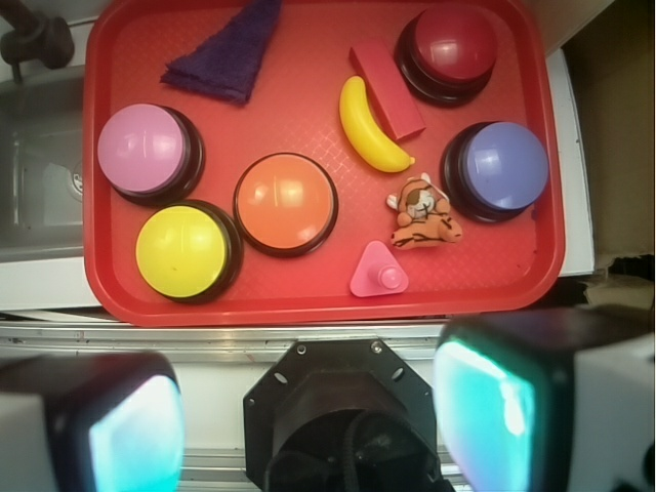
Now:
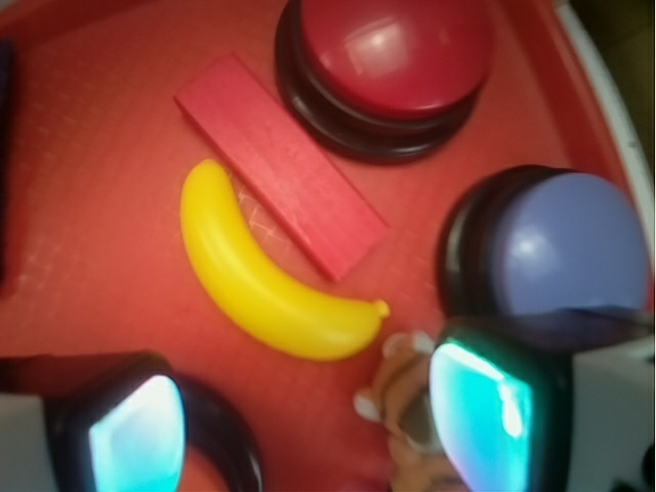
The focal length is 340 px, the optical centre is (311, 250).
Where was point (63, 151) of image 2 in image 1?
[291, 55]
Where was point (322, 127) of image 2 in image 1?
[409, 78]
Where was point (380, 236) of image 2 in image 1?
[421, 129]
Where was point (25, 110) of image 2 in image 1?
[278, 32]
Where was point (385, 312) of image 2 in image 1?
[413, 162]
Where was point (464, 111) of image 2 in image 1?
[476, 89]
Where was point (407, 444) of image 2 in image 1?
[407, 213]
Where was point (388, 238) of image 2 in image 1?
[425, 138]
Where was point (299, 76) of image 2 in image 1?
[407, 53]
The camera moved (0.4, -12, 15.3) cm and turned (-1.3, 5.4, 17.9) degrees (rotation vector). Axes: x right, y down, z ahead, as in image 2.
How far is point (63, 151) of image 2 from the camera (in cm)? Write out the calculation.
Same point in image 1: (291, 55)
Lens distortion: too large to triangulate
Depth ≈ 12.9 cm
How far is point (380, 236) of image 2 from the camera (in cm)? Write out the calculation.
Same point in image 1: (421, 129)
Lens distortion: small
Without the rotation = (421, 129) rotated by (1.3, -5.4, -17.9) degrees = (345, 100)
Shift in y = 100 − 236 = -136 px
Pixels from centre = 100 − 250 = -150 px
Depth = (focal length × move down − pixels from centre × move ahead) ÷ shift = (340 × (-12) − (-150) × 15.3) ÷ (-136) = (-4080 − (-2295)) ÷ (-136) = -1785 ÷ (-136) = 13.1 cm
